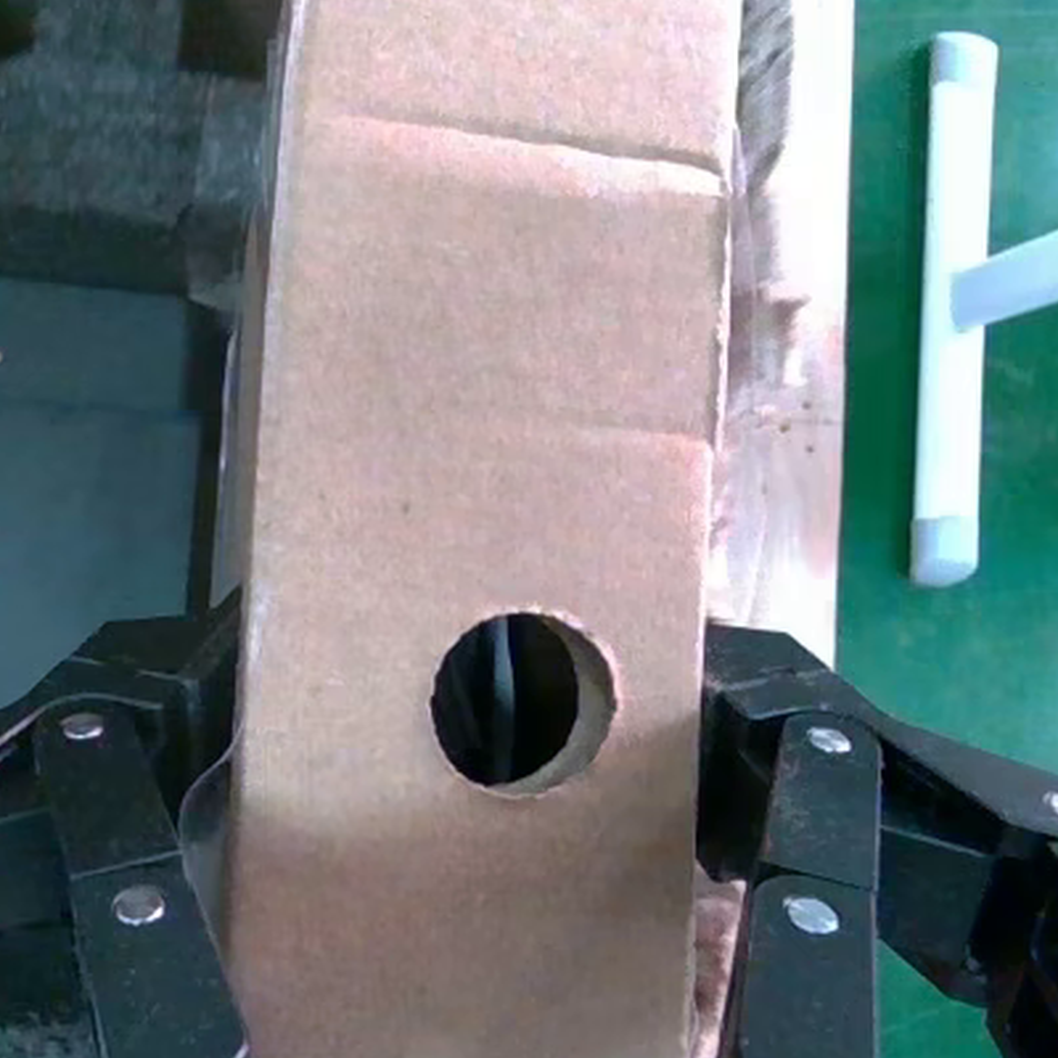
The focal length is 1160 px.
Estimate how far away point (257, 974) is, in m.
0.122
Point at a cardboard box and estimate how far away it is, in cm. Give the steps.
Location: (488, 279)
Opposite edges: (253, 488), (704, 513)
Size in pixels = sqrt((704 - 253)**2 + (513 - 488)**2) = 452 px
True size ~ 5.0 cm
Distance = focal length * true size / size in pixels = 1160 * 5.0 / 452 = 12.8 cm
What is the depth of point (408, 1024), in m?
0.124
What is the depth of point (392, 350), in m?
0.125
